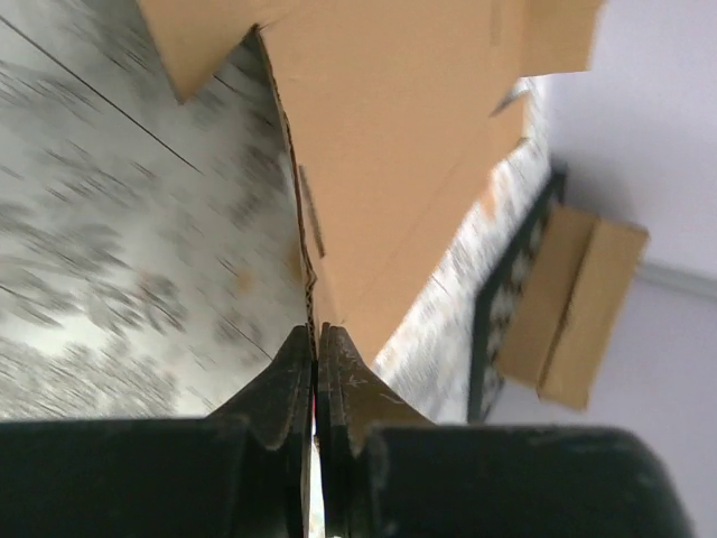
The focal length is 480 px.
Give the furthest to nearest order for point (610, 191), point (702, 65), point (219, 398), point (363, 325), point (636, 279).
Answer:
point (636, 279)
point (610, 191)
point (702, 65)
point (363, 325)
point (219, 398)

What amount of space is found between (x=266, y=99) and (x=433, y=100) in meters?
0.163

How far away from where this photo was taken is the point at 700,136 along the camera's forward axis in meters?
0.591

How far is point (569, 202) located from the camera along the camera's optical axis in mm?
834

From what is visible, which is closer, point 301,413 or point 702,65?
point 301,413

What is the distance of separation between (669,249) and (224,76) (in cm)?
86.4

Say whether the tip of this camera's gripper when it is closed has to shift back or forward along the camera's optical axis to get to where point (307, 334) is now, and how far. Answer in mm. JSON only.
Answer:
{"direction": "back", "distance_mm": 21}

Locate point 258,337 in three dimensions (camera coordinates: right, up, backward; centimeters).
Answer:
(-5.2, -3.5, -24.3)

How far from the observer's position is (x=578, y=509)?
0.030m

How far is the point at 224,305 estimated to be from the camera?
0.216 m

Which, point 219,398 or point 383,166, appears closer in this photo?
point 219,398

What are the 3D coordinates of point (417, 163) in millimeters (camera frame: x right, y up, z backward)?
(40, 74, -340)

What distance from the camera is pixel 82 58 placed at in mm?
133

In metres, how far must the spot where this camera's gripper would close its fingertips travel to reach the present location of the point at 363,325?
0.191

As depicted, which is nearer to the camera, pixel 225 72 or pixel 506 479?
pixel 506 479

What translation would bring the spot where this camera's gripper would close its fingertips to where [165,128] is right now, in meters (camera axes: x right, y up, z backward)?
(-0.056, 0.069, -0.014)

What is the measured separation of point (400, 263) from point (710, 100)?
43.1cm

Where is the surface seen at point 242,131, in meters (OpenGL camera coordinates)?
(-0.047, 0.056, -0.194)

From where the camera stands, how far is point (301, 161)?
0.227 m

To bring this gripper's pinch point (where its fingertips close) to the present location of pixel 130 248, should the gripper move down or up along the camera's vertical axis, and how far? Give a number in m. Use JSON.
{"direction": "up", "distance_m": 0.028}

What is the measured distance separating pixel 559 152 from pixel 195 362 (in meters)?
0.678

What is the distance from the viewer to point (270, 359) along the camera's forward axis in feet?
0.850

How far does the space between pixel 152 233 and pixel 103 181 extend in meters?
0.028

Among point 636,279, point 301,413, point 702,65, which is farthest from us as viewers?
point 636,279

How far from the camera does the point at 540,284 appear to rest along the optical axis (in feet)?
2.308

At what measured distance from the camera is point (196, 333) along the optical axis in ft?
0.673
